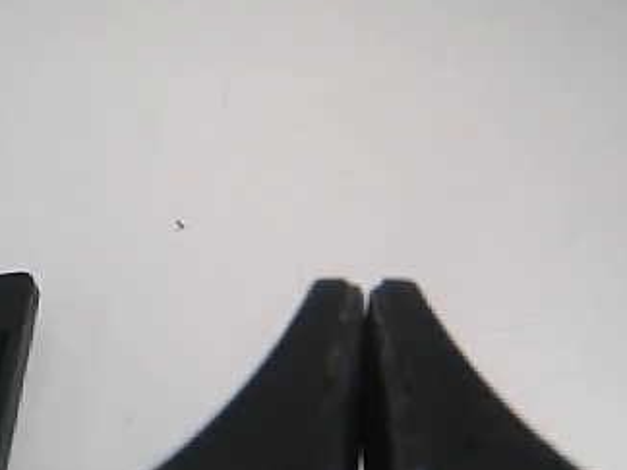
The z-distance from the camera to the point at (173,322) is 38 cm.
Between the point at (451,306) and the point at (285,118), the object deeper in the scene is the point at (285,118).
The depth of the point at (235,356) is 36 cm.
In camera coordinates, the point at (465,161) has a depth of 45 cm.
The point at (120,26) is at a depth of 58 cm.
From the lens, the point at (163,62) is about 54 cm away.
